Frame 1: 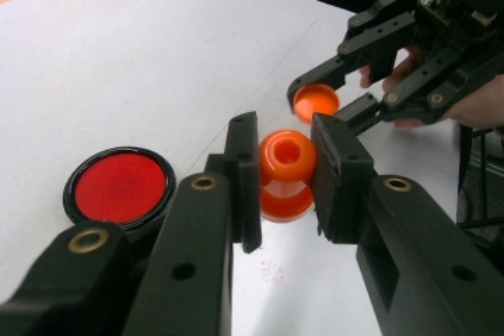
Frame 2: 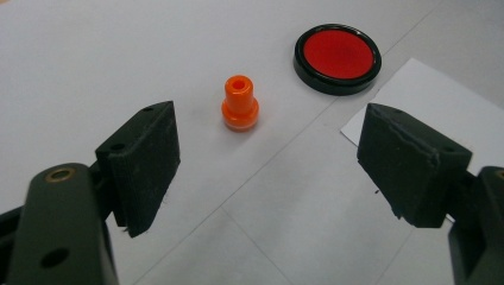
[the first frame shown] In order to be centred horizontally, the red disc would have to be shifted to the right.
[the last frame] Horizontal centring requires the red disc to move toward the left.
